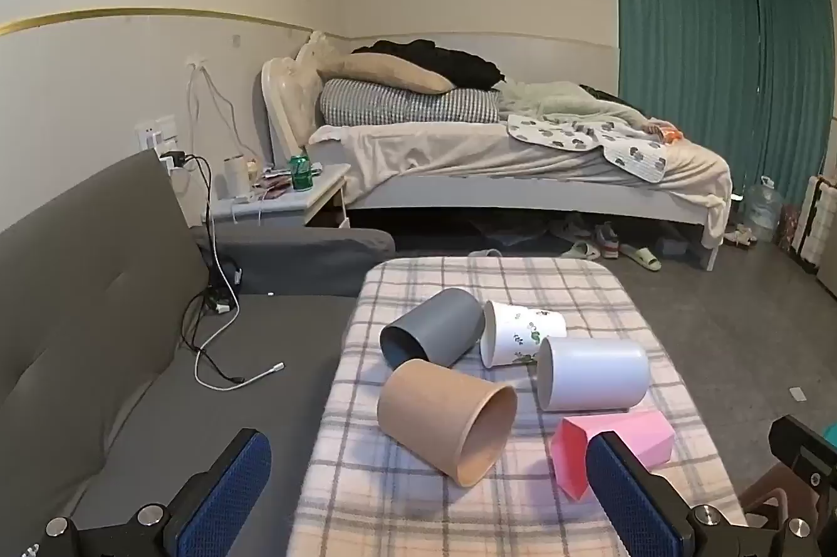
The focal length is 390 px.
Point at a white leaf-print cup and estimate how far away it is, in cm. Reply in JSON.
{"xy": [519, 333], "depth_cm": 37.8}
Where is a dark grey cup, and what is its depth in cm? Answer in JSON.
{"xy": [431, 327], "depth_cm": 37.6}
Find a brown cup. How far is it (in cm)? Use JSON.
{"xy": [447, 421], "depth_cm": 26.4}
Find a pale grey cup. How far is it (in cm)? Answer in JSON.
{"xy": [594, 374], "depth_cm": 31.8}
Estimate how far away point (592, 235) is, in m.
1.733
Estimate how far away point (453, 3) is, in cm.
210.3
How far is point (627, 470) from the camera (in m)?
0.081
